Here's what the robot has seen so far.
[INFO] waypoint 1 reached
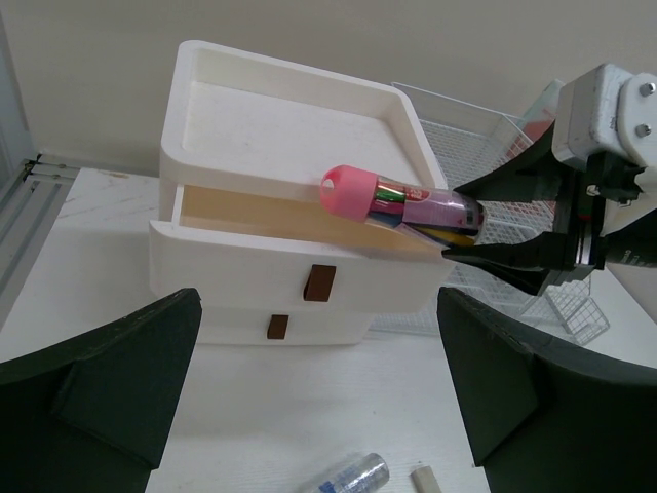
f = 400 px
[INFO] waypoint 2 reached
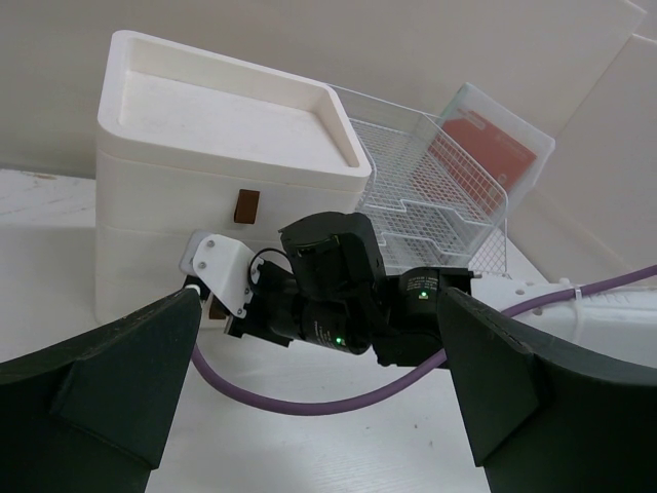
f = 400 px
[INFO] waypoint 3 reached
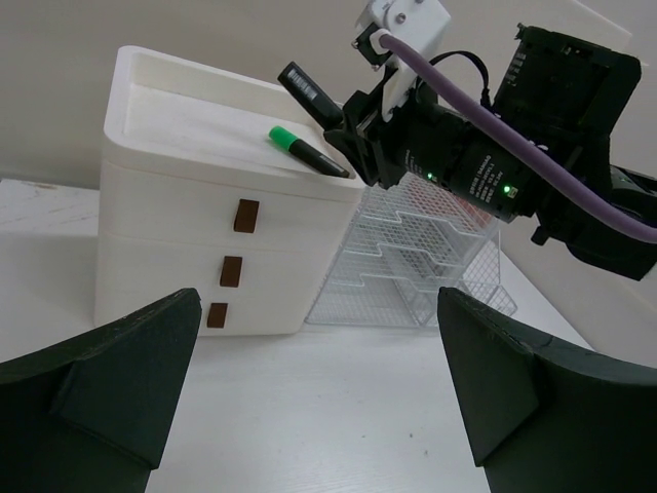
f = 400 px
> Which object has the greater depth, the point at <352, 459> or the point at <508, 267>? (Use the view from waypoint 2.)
the point at <508, 267>
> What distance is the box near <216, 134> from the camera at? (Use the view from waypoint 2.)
41.1 cm
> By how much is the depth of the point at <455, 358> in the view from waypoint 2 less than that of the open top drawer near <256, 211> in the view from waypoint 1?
23.9 cm
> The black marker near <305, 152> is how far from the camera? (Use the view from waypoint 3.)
46.1 cm
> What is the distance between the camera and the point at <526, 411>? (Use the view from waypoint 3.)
8.1 cm
